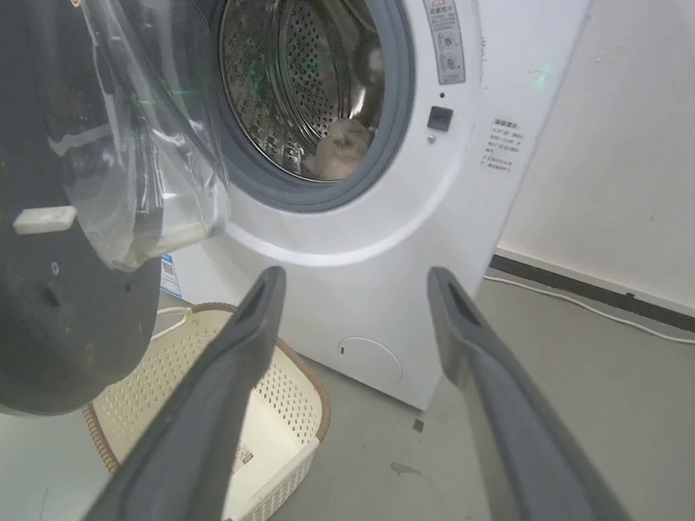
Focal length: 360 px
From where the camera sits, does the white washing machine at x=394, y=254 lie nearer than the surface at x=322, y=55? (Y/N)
Y
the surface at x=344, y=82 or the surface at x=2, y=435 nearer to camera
the surface at x=2, y=435
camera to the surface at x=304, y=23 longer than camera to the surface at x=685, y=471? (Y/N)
Y
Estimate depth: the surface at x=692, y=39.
approximately 59.9 cm
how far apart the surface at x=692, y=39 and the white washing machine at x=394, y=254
approximately 70.8 cm
